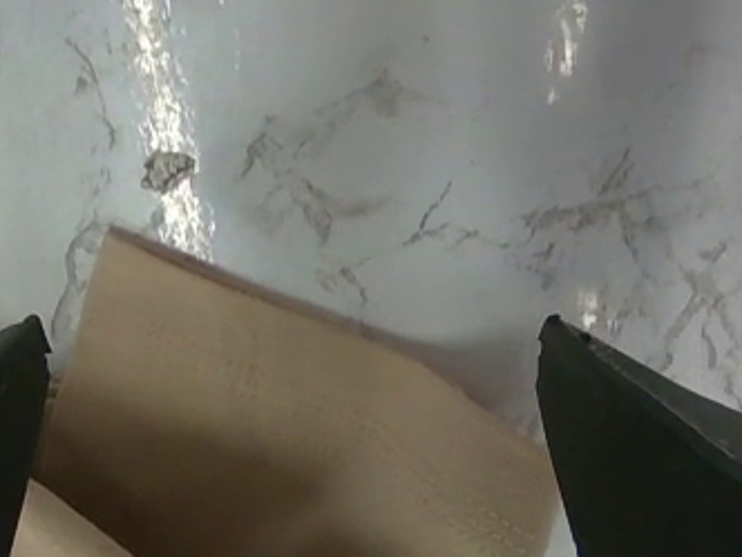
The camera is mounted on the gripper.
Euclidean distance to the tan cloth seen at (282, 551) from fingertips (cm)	8.8
